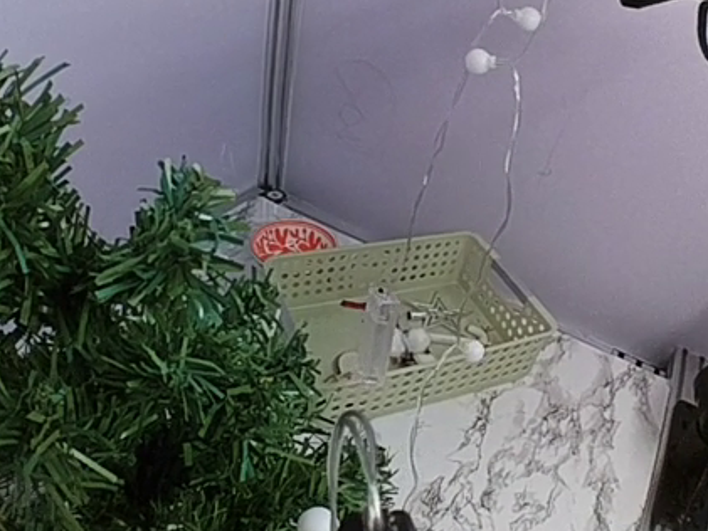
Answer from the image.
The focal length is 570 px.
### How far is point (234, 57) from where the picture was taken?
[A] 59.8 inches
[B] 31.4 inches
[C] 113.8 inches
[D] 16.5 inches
[B]

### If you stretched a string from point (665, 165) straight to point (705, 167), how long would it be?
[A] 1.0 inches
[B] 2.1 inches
[B]

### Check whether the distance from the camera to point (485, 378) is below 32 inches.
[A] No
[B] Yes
[B]

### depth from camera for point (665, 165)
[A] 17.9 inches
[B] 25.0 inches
[B]

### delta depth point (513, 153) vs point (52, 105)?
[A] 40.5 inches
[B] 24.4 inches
[B]

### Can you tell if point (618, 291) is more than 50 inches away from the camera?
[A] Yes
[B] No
[B]

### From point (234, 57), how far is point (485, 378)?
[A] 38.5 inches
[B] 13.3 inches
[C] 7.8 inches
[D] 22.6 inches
[D]

